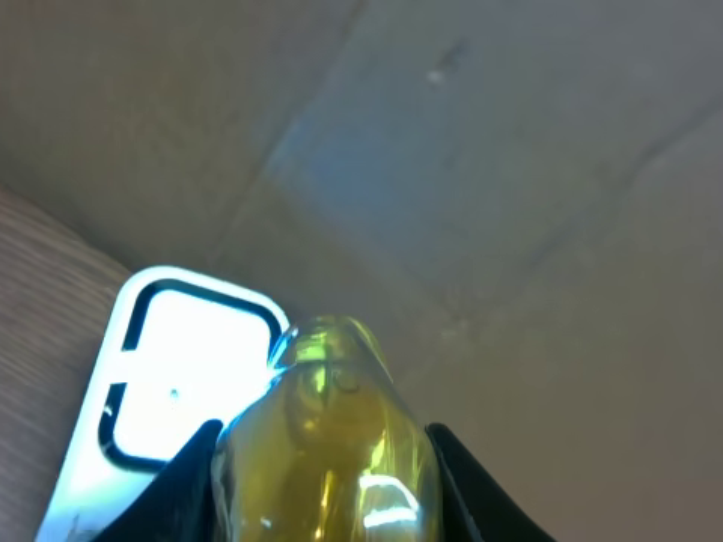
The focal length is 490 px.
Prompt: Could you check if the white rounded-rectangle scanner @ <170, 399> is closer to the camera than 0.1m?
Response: No.

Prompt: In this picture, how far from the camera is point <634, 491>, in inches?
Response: 12.9in.

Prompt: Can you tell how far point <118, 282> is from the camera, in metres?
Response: 0.311m.

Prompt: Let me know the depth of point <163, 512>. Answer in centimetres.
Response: 6.1cm.

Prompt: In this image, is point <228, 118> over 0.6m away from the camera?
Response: No.

